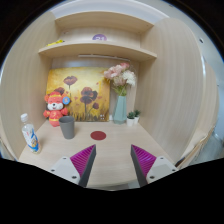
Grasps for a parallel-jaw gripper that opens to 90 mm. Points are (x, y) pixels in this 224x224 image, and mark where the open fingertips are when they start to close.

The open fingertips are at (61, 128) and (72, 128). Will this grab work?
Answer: No

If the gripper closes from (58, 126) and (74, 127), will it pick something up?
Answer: Yes

